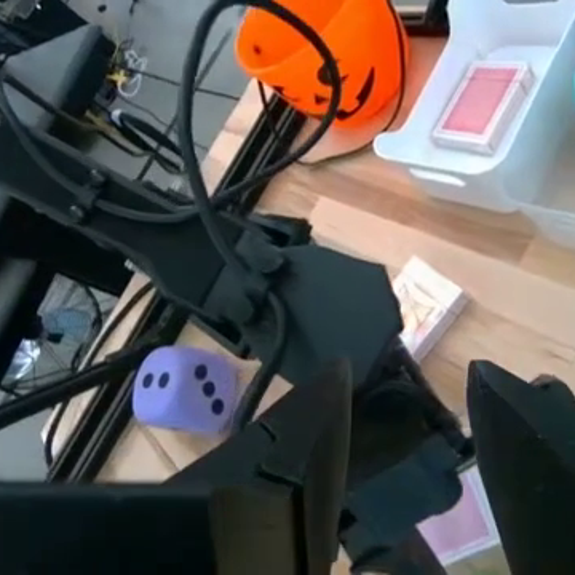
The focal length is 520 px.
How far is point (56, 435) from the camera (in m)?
0.74
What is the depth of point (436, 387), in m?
0.44
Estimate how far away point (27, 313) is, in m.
0.91
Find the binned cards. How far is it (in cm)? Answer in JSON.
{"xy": [476, 106], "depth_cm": 50.5}
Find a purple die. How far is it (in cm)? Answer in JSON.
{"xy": [187, 392], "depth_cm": 52.5}
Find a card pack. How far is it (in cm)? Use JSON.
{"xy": [425, 304], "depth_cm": 46.0}
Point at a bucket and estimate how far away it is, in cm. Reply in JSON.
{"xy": [364, 55], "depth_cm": 53.6}
